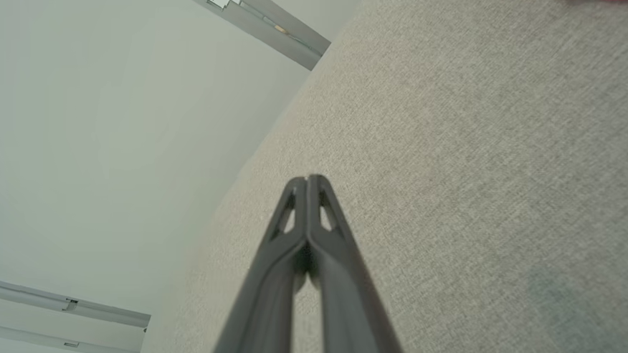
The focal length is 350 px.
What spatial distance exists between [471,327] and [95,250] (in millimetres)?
1035

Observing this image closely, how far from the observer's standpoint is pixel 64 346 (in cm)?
97.5

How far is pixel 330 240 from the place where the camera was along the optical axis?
79 millimetres

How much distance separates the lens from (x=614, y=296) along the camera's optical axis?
0.125m

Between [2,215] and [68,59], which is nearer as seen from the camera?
[68,59]

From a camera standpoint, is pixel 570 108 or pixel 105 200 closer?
pixel 570 108

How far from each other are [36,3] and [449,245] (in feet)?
2.535

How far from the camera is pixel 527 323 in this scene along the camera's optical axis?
0.468 feet

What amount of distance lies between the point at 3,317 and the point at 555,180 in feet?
4.237

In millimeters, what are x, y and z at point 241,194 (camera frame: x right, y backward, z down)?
(-94, -458, 23)

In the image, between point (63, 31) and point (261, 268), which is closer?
point (261, 268)

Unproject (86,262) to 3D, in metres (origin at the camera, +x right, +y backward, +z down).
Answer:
(-0.634, -0.959, 0.241)

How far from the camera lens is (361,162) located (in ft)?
0.835

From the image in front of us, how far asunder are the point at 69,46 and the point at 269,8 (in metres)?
0.395

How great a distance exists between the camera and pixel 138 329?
116.2 cm

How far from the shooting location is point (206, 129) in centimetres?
79.9

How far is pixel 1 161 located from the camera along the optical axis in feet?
2.409

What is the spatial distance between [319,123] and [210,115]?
513 millimetres

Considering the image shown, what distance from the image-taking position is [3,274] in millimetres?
916

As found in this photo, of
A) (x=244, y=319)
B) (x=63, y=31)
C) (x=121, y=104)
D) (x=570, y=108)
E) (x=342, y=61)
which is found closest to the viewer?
(x=244, y=319)

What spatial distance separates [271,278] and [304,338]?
19.0 centimetres

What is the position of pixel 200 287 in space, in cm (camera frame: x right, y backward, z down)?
(-14.4, -44.7, 14.0)

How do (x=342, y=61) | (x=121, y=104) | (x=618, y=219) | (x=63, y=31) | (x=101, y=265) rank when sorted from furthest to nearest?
1. (x=101, y=265)
2. (x=121, y=104)
3. (x=63, y=31)
4. (x=342, y=61)
5. (x=618, y=219)
